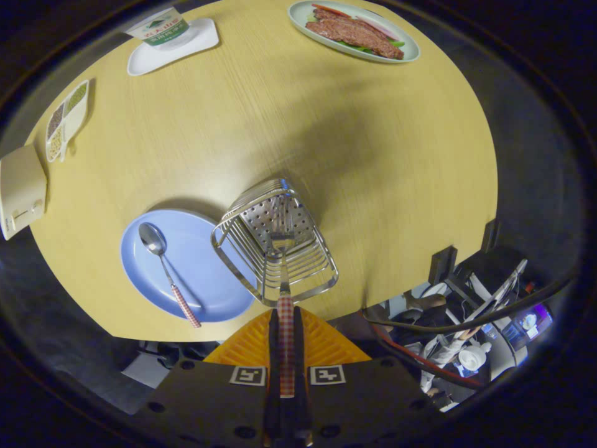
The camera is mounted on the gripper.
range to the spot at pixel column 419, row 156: 246 millimetres
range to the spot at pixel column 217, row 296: 280 millimetres
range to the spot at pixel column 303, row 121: 213 millimetres
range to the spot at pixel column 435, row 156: 248 millimetres
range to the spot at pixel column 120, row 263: 244 millimetres
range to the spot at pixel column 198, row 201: 231 millimetres
